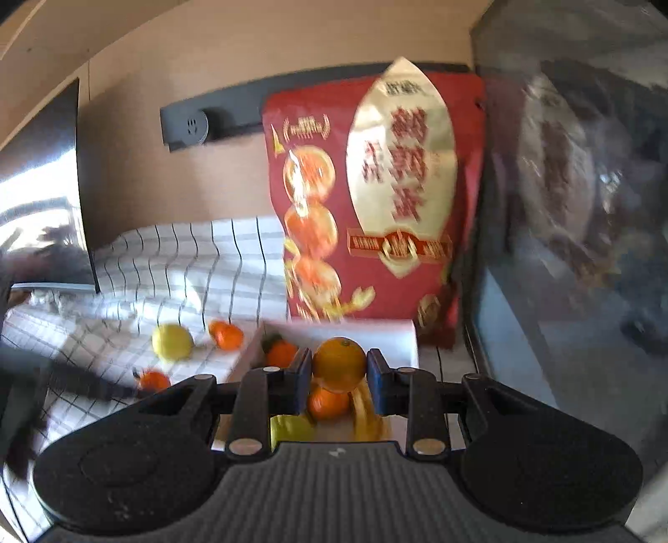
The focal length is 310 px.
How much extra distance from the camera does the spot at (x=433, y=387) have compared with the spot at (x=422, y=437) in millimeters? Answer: 22mm.
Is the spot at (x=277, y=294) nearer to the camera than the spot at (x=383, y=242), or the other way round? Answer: The spot at (x=383, y=242).
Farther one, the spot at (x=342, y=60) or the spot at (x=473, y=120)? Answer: The spot at (x=342, y=60).
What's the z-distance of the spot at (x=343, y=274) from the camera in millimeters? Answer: 377mm.
